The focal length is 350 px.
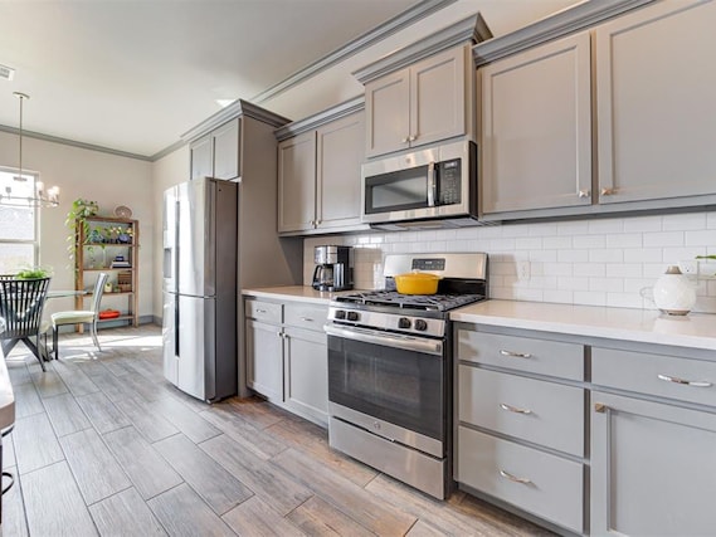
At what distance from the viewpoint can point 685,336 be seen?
43.1 inches

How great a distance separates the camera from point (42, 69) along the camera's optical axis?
11.5 feet

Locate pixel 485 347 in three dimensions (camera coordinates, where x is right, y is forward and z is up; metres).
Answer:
(0.59, 1.56, -0.36)

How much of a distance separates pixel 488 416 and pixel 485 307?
54 centimetres

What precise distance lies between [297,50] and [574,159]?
8.34 feet

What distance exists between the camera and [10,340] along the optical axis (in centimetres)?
367

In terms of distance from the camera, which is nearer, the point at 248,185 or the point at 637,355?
the point at 637,355

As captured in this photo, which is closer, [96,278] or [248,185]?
[248,185]

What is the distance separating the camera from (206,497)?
174 centimetres

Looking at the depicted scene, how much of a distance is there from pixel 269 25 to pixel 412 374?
2.82 m

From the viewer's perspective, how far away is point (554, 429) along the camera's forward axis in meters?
1.38

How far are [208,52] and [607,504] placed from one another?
13.3ft

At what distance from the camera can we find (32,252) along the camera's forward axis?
16.9ft

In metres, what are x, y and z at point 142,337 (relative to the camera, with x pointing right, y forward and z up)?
(-3.10, 5.16, -1.00)

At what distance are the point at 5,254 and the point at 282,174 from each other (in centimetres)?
455

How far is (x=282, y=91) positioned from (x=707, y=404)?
13.0 feet

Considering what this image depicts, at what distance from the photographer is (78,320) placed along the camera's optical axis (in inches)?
167

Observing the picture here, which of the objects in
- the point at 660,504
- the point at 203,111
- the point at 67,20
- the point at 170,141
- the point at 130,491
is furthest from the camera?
the point at 170,141

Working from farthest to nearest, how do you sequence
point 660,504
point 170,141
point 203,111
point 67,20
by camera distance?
1. point 170,141
2. point 203,111
3. point 67,20
4. point 660,504

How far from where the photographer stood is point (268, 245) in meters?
3.15

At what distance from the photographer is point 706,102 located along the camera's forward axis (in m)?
1.32

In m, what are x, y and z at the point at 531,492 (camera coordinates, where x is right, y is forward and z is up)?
(0.74, 1.44, -0.96)
